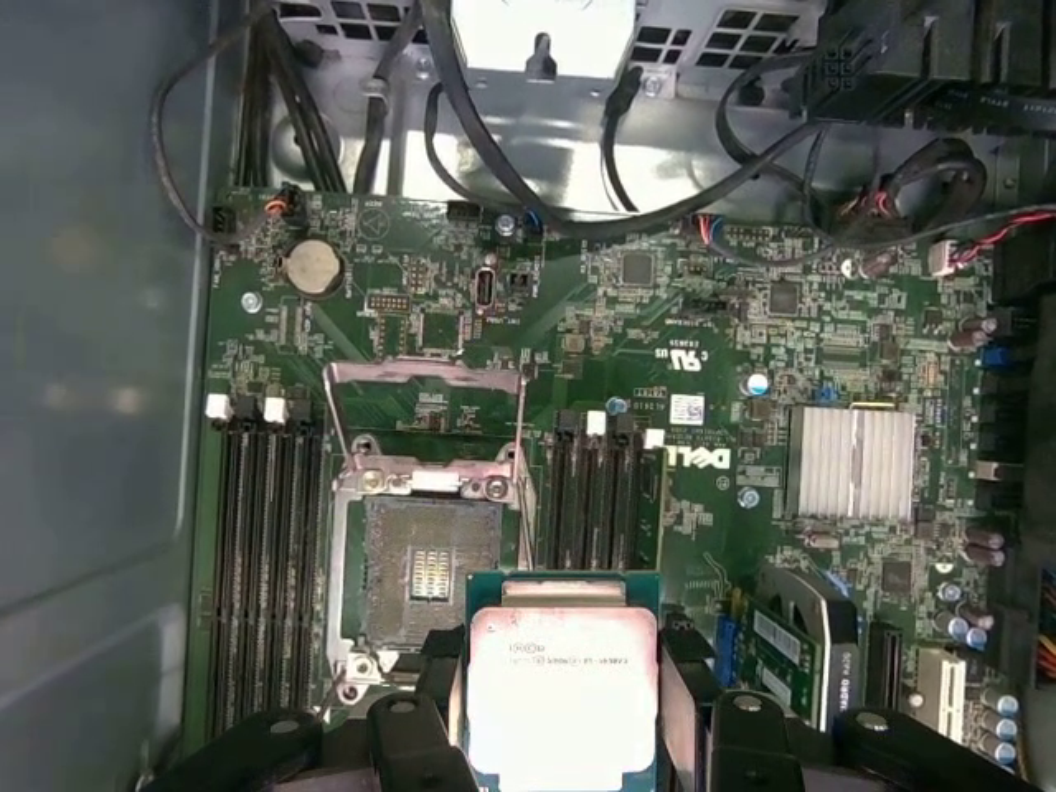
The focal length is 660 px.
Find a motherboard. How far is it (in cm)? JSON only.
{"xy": [464, 391], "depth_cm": 25.4}
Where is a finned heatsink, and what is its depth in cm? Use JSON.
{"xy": [852, 454], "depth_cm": 24.8}
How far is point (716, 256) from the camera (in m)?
0.258
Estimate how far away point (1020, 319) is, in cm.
24.8
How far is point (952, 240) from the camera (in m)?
0.254
